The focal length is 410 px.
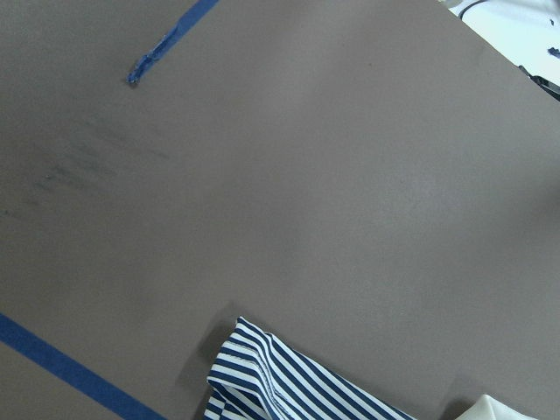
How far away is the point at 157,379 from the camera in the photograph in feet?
0.698

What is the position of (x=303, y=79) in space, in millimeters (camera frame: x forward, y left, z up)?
(298, -17, 98)

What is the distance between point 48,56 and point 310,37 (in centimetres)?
18.0

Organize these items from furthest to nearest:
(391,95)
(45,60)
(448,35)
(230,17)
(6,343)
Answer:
(448,35), (391,95), (230,17), (45,60), (6,343)

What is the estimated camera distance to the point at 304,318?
0.813 feet

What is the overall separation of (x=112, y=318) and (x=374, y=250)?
0.168 metres

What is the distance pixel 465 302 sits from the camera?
11.38 inches

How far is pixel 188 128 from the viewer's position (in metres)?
0.258

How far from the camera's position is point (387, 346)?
260 mm

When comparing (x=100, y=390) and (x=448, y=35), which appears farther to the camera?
(x=448, y=35)

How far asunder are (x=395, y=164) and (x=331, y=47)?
0.104 meters

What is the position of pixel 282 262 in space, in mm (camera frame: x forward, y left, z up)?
(253, -1, -31)

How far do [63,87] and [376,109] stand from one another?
215mm

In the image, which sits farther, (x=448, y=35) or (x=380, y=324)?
(x=448, y=35)

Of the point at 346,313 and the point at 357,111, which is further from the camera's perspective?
the point at 357,111

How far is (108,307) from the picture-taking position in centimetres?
21.5

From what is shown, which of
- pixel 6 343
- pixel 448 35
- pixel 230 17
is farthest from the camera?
pixel 448 35

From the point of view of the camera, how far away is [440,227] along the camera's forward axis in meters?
0.301

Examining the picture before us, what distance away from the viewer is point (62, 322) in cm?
20.6

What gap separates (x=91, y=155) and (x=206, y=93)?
0.083 meters

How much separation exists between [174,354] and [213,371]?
2.4cm

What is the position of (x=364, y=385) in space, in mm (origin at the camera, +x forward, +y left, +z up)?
(248, -51, -106)

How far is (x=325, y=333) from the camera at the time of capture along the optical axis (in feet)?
0.819
